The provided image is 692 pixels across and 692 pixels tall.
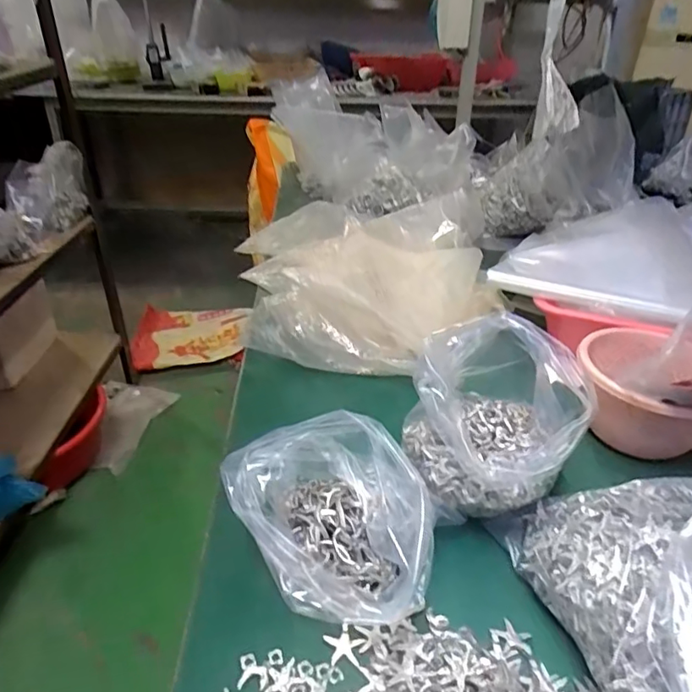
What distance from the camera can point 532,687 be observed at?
0.357 metres

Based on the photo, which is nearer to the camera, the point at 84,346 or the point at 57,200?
the point at 57,200

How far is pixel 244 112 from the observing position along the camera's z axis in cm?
174.9

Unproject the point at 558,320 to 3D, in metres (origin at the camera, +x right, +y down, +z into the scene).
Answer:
(0.256, -0.031, 0.665)

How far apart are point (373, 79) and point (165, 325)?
1163mm

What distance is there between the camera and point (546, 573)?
0.402m

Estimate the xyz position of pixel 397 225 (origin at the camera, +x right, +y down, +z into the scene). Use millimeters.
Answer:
(85, -200, 916)

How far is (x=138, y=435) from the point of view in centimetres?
153.2

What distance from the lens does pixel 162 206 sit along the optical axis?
99.09 inches

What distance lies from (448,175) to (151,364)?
1.207 meters

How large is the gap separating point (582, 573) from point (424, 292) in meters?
0.417

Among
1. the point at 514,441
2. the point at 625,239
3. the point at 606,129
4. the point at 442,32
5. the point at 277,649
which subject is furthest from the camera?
the point at 442,32

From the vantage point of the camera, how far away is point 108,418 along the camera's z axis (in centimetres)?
150.4

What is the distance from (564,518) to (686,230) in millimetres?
523

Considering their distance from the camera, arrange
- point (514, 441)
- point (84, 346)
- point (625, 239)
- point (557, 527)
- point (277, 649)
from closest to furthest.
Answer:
point (277, 649) → point (557, 527) → point (514, 441) → point (625, 239) → point (84, 346)

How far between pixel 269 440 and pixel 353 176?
0.862 meters

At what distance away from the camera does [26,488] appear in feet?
3.533

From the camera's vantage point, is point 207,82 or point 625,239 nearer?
point 625,239

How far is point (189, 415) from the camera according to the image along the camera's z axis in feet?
5.386

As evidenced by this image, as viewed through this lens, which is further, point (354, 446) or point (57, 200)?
point (57, 200)

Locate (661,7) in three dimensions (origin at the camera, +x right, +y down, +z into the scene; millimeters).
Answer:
(1210, -1301, 2127)

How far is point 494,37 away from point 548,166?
111.7 centimetres

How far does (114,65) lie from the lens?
5.306 ft
